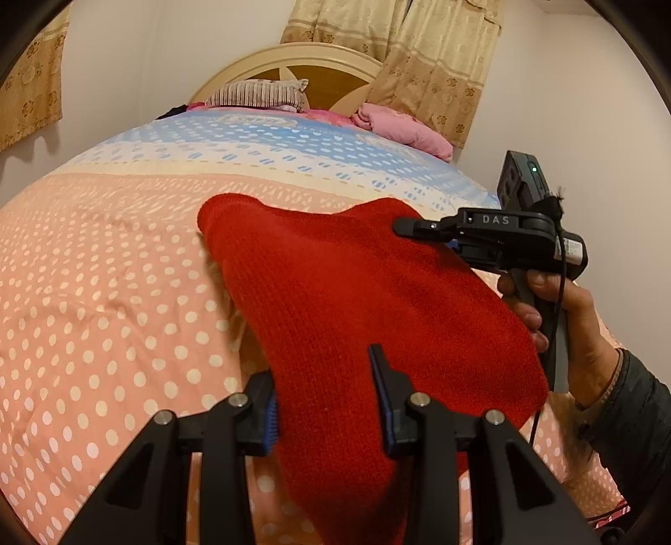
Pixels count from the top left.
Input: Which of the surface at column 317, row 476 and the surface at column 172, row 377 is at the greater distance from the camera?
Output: the surface at column 172, row 377
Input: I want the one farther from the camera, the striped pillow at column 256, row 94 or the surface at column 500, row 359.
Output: the striped pillow at column 256, row 94
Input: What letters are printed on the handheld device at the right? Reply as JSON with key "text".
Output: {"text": "DAS"}
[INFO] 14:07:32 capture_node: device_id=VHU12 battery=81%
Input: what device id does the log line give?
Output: The device id is VHU12.
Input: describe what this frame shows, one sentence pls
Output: A gripper holds up a red knitted item over a bed, while a hand on the right holds a second black gripper device that's also on the fabric.
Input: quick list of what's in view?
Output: bed, red knit item, grippers, hand, pillow, curtains, headboard, cable
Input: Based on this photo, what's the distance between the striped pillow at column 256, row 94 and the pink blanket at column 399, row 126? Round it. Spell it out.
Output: eighty-four centimetres
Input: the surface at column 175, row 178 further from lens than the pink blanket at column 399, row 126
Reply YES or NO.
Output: NO
